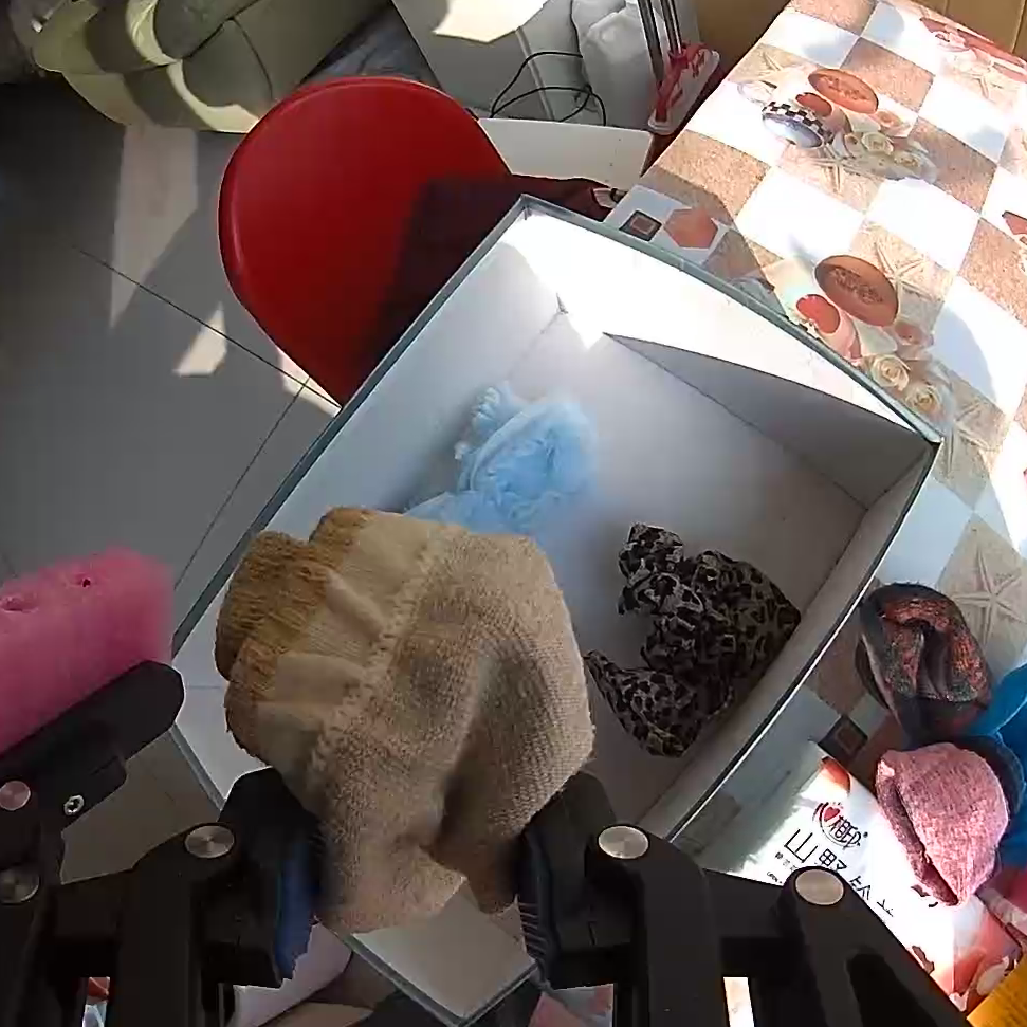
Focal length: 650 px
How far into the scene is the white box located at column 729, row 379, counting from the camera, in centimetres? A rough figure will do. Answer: Depth: 28 centimetres.
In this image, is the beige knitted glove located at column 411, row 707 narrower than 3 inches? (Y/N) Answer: Y.
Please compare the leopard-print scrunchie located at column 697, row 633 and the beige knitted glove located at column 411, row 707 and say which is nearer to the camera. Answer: the beige knitted glove
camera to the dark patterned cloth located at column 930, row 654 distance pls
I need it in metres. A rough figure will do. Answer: Around 0.20 metres.
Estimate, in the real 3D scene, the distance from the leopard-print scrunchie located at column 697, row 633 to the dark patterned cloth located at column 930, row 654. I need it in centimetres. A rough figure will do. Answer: Just about 10 centimetres.
